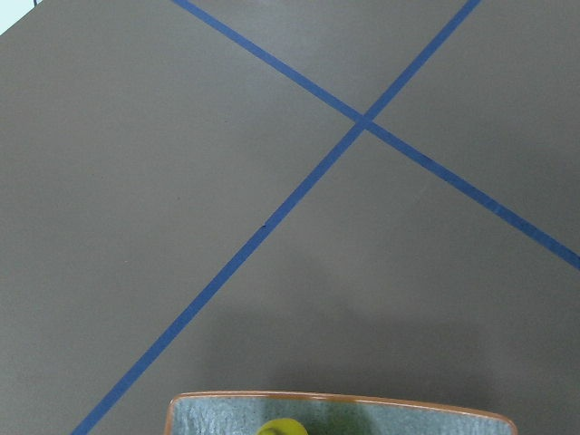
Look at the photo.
Looking from the camera, how much further away is point 542,68 than point 365,363? Report lengths in millimeters. -> Seen from the camera, point 542,68 lies further off than point 365,363 by about 66 mm.
Camera distance of point 266,210? Report lengths in millimeters. -> The scene depth at point 266,210 is 369 mm.
Less than 820 mm between the lens and point 254,37? -> yes
Q: distance between point 266,210 and point 28,153? Report lengths in millimeters. -> Point 266,210 and point 28,153 are 251 mm apart.
Is point 28,153 at a shallower depth than point 531,323? -> no
